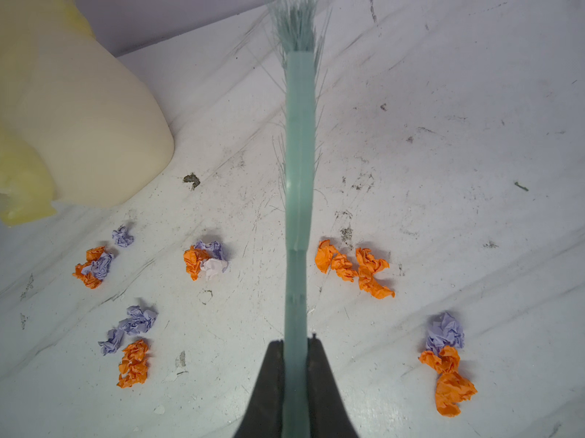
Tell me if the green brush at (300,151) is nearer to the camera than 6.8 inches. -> Yep
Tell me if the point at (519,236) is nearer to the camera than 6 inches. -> Nope
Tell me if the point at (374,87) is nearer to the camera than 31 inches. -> Yep
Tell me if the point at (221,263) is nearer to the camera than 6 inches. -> Nope
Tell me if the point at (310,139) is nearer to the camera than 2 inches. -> Nope
